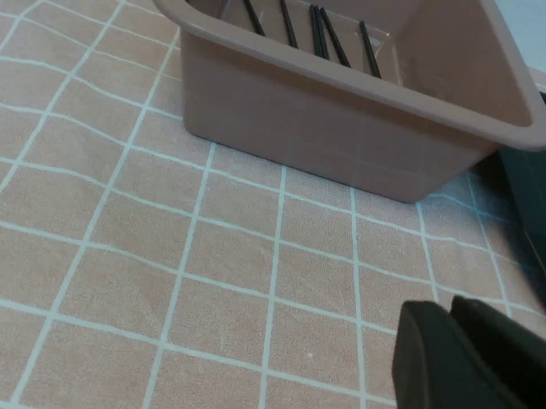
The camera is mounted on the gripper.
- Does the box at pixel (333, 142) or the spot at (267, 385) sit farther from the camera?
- The box at pixel (333, 142).
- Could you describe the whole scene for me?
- A tan, tile-patterned surface with wavy pale lines fills most of the view. Near the top is an open brownish plastic bin with several thin dark stick-like items or slots visible inside. A black piece, likely part of the gripper, pokes in at the lower right, and there is something dark along the right edge.
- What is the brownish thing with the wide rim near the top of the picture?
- It is an open plastic bin or tub.
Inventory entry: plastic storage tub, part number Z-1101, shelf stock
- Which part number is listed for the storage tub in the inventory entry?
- The listed part number is Z-1101.
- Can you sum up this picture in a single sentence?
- A brownish open plastic container holding some thin dark sticks sits on a tan surface with a pale grid pattern, with dark gripper parts at the lower right.
